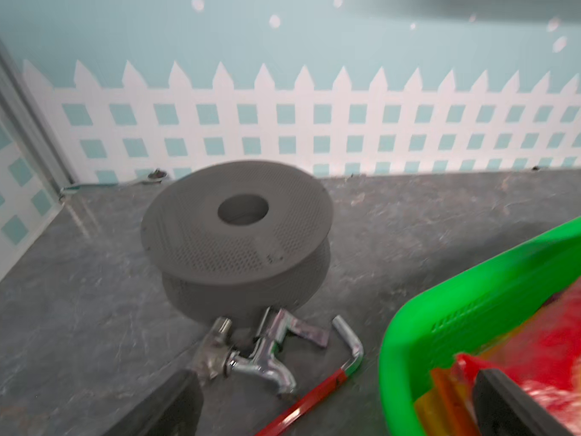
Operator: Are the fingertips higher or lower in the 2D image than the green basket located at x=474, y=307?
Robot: Lower
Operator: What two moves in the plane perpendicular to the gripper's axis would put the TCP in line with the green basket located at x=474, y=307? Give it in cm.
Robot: 11.4 centimeters to the right; 6.8 centimeters down
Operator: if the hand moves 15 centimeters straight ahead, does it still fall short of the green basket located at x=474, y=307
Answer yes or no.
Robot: No
